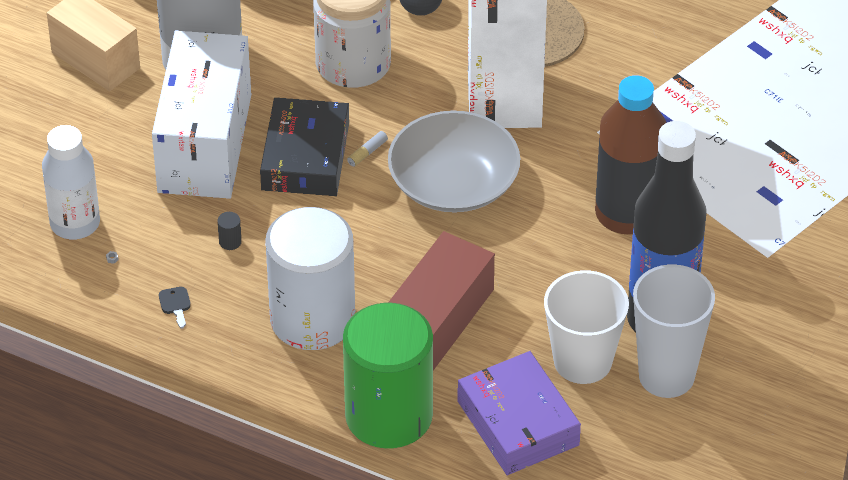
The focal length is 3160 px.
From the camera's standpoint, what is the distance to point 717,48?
2.962 m

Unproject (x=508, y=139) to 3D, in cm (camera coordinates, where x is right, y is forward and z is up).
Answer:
(7.6, 284.7, 9.0)

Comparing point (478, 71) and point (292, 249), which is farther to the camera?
point (478, 71)

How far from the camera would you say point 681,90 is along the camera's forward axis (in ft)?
9.600

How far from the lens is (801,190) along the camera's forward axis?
284.4 cm

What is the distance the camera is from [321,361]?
271.5 cm

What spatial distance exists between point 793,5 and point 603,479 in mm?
594

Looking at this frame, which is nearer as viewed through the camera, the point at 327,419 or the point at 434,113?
the point at 327,419

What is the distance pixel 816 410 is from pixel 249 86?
0.612 m

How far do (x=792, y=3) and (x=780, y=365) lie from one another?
0.443 metres

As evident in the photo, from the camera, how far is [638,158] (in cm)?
273.5

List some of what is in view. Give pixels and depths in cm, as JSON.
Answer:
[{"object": "key", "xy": [175, 303], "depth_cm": 275.3}, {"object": "cup", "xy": [671, 327], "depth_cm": 260.2}]

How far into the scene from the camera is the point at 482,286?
2.736 metres

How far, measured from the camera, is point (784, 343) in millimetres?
2728

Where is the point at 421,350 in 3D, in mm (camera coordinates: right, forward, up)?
(-2, 2581, -90)

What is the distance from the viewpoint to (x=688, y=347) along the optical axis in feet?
8.631

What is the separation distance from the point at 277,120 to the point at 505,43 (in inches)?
8.73
